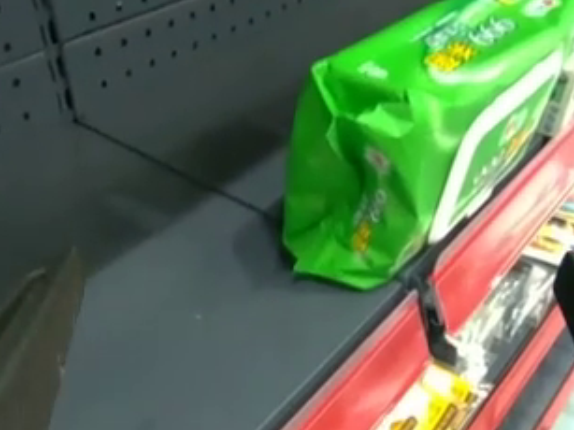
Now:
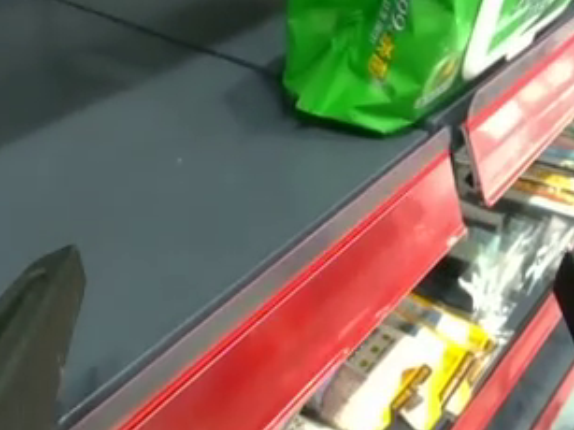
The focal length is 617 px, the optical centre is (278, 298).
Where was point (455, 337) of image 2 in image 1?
[439, 389]
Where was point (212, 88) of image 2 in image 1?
[223, 235]
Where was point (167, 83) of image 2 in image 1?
[185, 228]
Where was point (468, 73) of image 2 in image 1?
[433, 240]
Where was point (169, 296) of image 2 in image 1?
out of view
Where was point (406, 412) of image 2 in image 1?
out of view
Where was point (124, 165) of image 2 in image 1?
[155, 320]
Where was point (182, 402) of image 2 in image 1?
out of view
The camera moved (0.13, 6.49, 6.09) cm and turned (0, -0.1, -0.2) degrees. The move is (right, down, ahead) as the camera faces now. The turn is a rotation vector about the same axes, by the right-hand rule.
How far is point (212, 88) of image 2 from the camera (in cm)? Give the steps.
Same point in image 1: (223, 235)
Lens distortion: small
Corrected for the turn = (223, 235) rotated by (0, 0.1, 0.2) degrees = (224, 235)
Disparity in y = 235 - 88 = 147 px
Pixels from centre = 235 - 298 = -63 px
Depth = (focal length × move down - pixels from centre × move ahead) / disparity = (617 × 6.49 - (-63) × 6.09) / 147 = (4004.33 - (-383.67)) / 147 = 4388 / 147 = 29.9 cm
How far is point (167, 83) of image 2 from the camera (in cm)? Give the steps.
Same point in image 1: (185, 228)
Lens distortion: small
Corrected for the turn = (185, 228) rotated by (0, 0.1, 0.2) degrees = (186, 228)
Disparity in y = 228 - 83 = 145 px
Pixels from centre = 228 - 298 = -70 px
Depth = (focal length × move down - pixels from centre × move ahead) / disparity = (617 × 6.49 - (-70) × 6.09) / 145 = (4004.33 - (-426.3)) / 145 = 4430.63 / 145 = 30.6 cm
